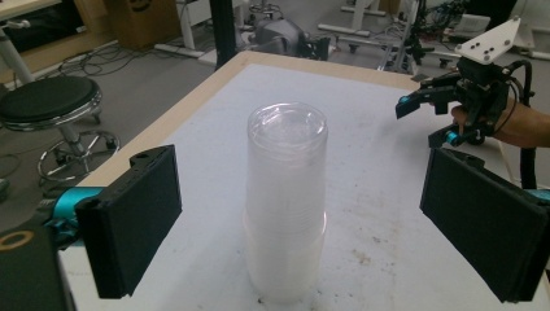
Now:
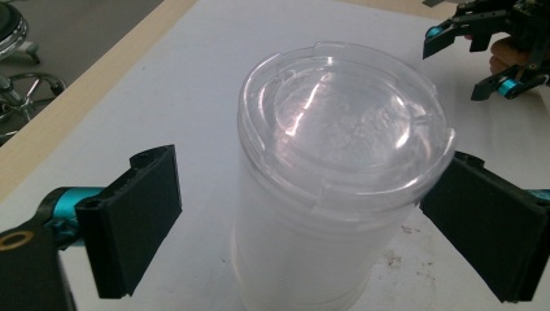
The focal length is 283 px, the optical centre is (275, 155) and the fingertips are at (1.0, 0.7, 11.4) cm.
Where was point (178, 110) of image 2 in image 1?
[213, 153]
